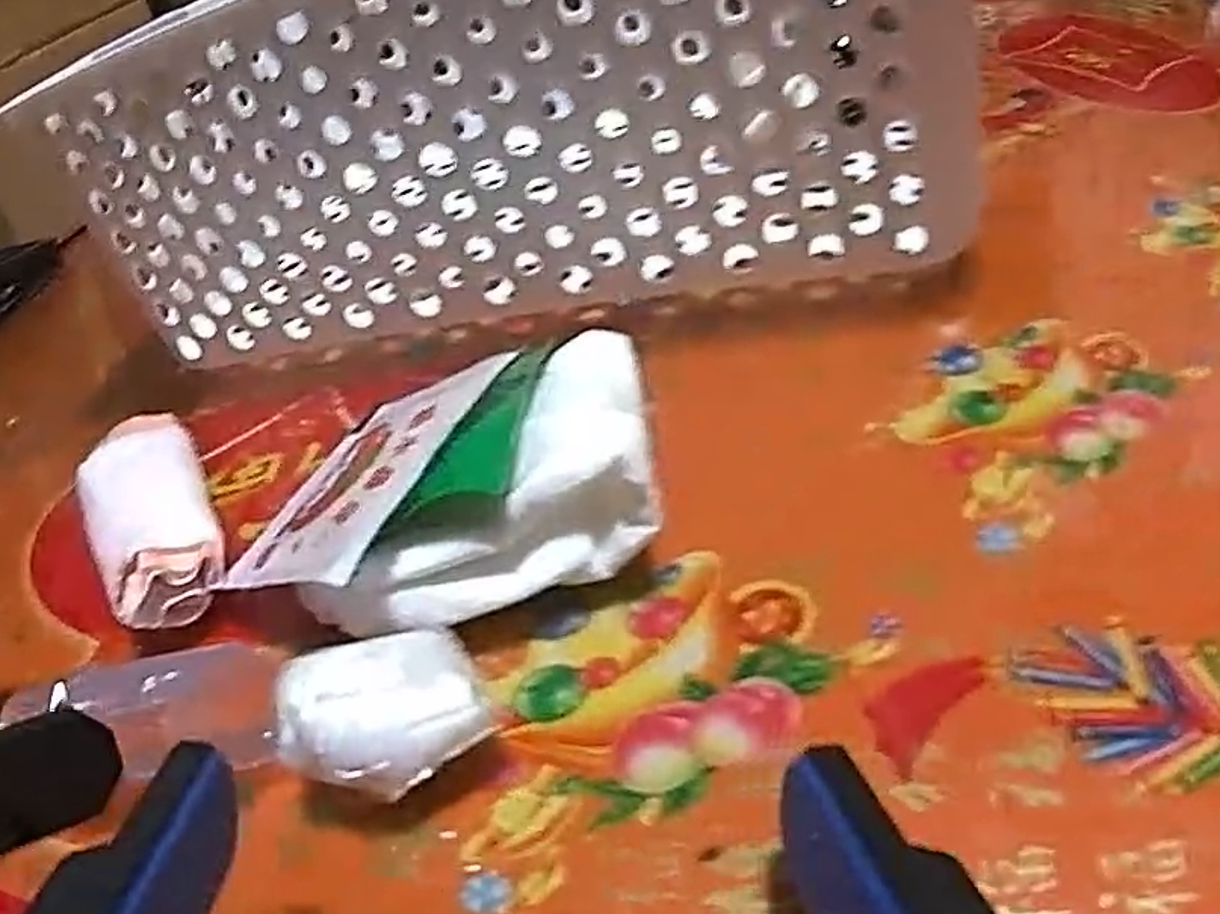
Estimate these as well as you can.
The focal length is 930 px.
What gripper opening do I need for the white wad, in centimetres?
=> about 3.9 cm
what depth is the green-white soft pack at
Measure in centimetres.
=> about 17.3 cm
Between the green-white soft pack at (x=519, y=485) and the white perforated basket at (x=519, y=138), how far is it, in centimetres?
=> about 10.2 cm
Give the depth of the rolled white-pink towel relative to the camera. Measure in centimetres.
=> about 21.3 cm
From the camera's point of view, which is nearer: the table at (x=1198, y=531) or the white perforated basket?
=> the table
